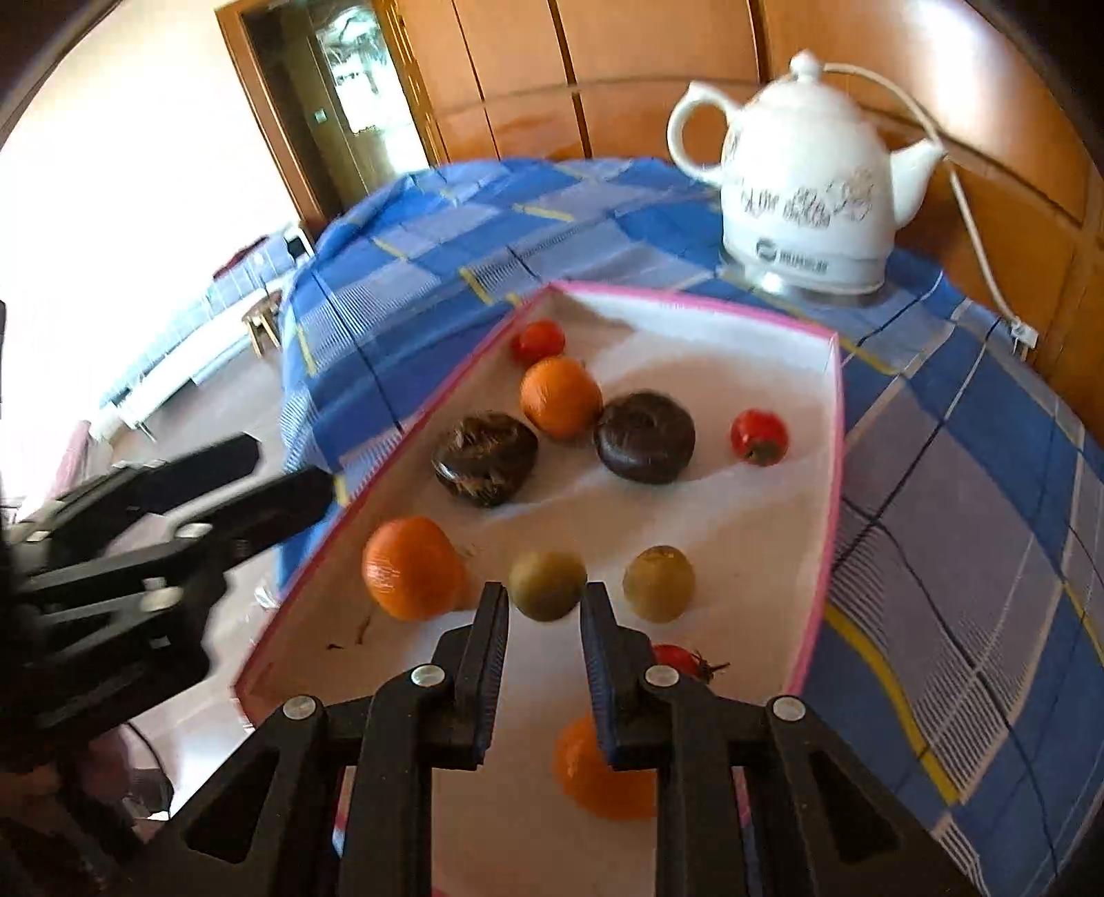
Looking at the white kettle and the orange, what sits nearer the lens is the orange.
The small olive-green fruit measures twenty-one millimetres across.
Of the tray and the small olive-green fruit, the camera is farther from the tray.
